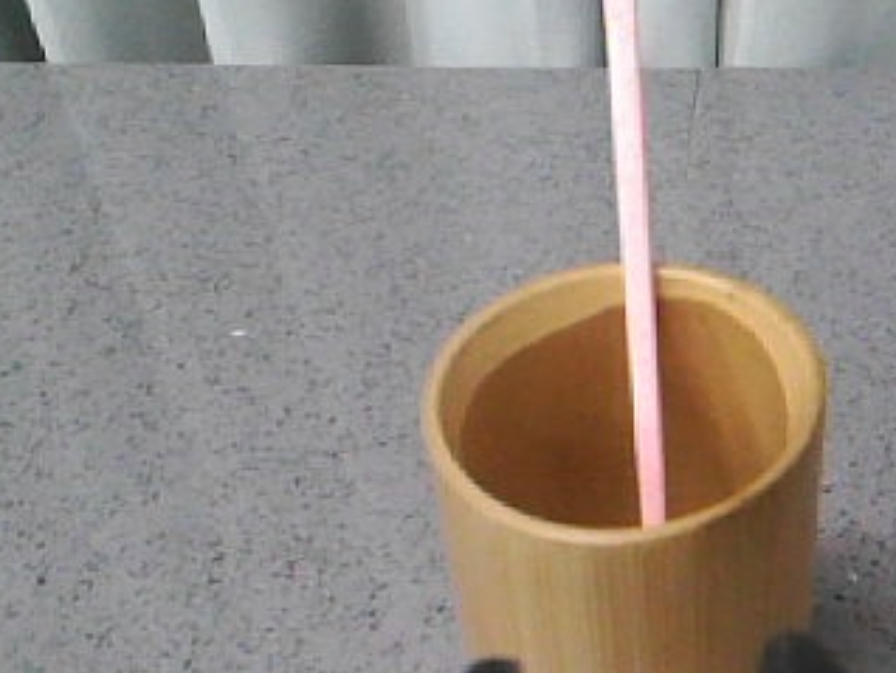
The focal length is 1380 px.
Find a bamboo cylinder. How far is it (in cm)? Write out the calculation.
Location: (638, 629)
Edges: (454, 578), (808, 591)
Apparent span = √((808 - 454)² + (591 - 578)²) = 354 px
True span ≈ 7.2 cm
Depth = focal length × true span / apparent span = 1380 × 7.2 / 354 = 28.1 cm
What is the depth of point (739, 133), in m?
0.590
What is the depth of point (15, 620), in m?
0.404
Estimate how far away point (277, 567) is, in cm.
41.5
